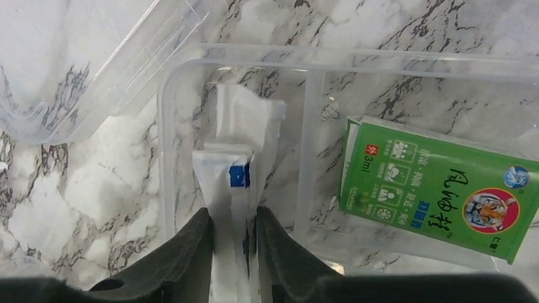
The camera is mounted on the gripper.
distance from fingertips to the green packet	8 cm
